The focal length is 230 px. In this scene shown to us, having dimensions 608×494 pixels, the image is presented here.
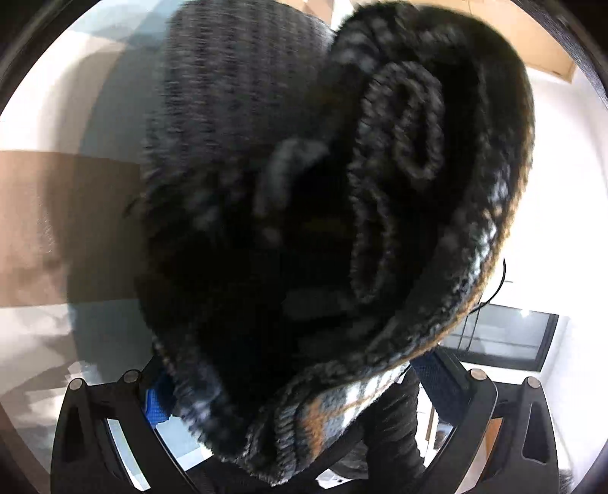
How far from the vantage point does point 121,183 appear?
0.090 m

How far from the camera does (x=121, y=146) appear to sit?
0.278ft

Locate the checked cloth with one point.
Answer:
[56,227]

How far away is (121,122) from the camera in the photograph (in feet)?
0.261

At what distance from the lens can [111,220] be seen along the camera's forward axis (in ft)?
0.292

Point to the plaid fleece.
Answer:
[341,212]

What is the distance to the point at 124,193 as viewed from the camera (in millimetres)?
92
